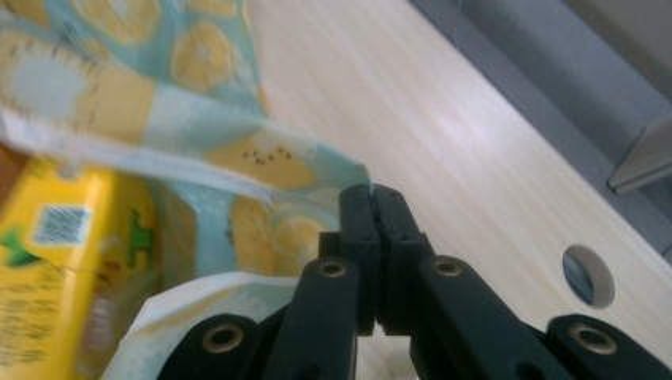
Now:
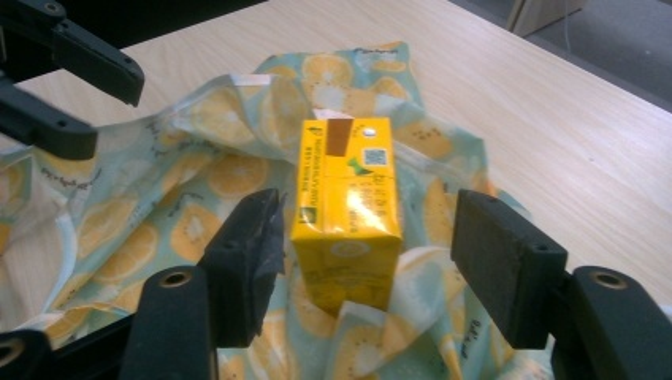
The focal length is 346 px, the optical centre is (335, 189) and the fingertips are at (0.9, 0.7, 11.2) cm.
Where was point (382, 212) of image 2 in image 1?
[37, 355]
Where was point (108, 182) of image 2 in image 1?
out of view
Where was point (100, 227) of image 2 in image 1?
out of view
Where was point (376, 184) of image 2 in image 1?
[41, 288]
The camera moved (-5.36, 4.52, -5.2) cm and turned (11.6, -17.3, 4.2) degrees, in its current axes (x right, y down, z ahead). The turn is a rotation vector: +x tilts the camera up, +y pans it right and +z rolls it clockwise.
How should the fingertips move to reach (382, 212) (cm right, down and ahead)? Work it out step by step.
Match in image 1: (37, 355)
Lens distortion: small
With the camera's turn undone = (37, 355) rotated by (-11.6, 17.3, -4.2) degrees = (176, 427)
Parallax in y = 427 - 212 = 215 px
Pixels from centre = 427 - 189 = 238 px
Depth = (focal length · move down - pixels from centre · move ahead) / parallax = (346 · 4.52 - 238 · (-5.2)) / 215 = (1563.92 - (-1237.6)) / 215 = 2801.52 / 215 = 13.0 cm
Right of the camera = (x - centre x) · depth / focal length = (382 - 335) · 13.0 / 346 = 1.8 cm
Down from the camera = (y - centre y) · depth / focal length = (212 - 189) · 13.0 / 346 = 0.9 cm
From the fingertips = (right, down, depth) - fingertips = (1.8, 0.9, 13.0) - (0.9, 0.7, 11.2) = (0.9, 0.2, 1.8) cm
Between the fingers? no
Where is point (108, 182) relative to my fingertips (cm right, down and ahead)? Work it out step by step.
Match in image 1: out of view, so can't triangulate
Depth ≈ 25.1 cm
Right of the camera = (x - centre x) · depth / focal length = (108 - 335) · 25.1 / 346 = -16.5 cm
Down from the camera = (y - centre y) · depth / focal length = (182 - 189) · 25.1 / 346 = -0.5 cm
From the fingertips = (right, down, depth) - fingertips = (-16.5, -0.5, 25.1) - (0.9, 0.7, 11.2) = (-17.4, -1.2, 13.9) cm
Between the fingers? no
